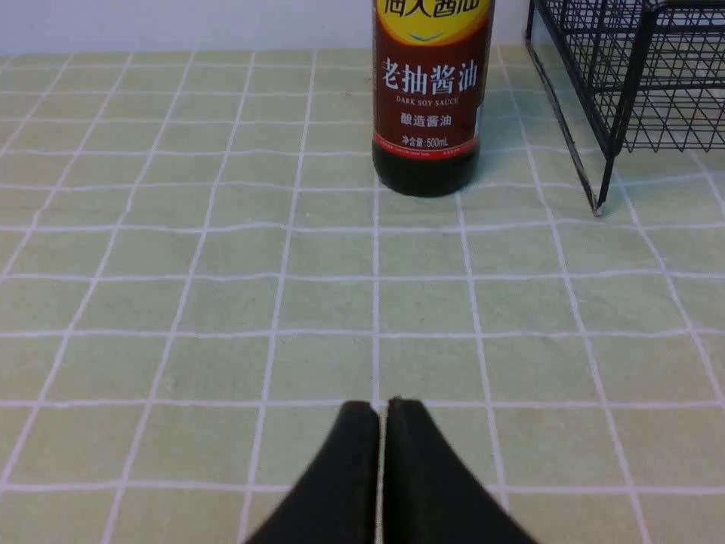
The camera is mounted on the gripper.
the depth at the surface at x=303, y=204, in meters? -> 0.403
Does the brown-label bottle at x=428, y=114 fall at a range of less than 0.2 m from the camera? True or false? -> False.
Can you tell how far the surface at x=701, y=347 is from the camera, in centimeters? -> 31.5
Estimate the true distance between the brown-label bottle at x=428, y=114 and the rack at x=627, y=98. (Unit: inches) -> 3.9
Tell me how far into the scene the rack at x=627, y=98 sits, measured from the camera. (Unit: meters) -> 0.342
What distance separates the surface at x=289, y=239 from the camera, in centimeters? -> 37.8
